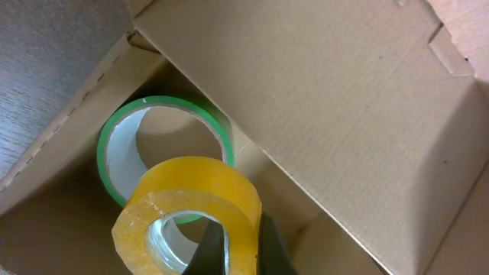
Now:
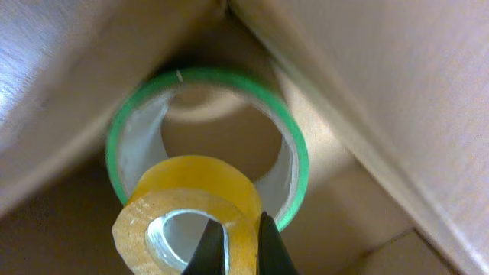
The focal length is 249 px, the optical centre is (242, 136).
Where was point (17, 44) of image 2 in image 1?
[24, 83]
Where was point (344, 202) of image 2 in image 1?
[277, 189]
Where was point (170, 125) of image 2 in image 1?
[142, 136]
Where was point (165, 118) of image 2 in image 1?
[138, 131]
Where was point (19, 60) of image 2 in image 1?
[25, 95]
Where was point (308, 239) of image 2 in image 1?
hidden
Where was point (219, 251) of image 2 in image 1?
on the gripper
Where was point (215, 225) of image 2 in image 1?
on the gripper
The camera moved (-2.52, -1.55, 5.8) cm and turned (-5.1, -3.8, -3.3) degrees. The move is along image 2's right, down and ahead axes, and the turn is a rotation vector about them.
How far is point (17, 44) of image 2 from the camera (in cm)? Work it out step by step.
In image 1: (24, 83)
Lens distortion: small
With the camera's turn undone = (24, 83) rotated by (5.1, 3.8, 3.3) degrees = (51, 51)
Parallax in x = 51 - 17 = 34 px
Pixels from centre = 51 - 242 = -191 px
Depth = (focal length * move right - pixels from centre * move ahead) / parallax = (249 * (-2.52) - (-191) * 5.8) / 34 = (-627.48 - (-1107.8)) / 34 = 480.32 / 34 = 14.1 cm
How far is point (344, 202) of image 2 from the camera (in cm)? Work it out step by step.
In image 1: (277, 189)
Lens distortion: small
With the camera's turn undone = (277, 189) rotated by (5.1, 3.8, 3.3) degrees = (291, 169)
Parallax in x = 291 - 344 = -53 px
Pixels from centre = 291 - 242 = 49 px
Depth = (focal length * move right - pixels from centre * move ahead) / parallax = (249 * (-2.52) - 49 * 5.8) / (-53) = (-627.48 - 284.2) / (-53) = -911.68 / (-53) = 17.2 cm
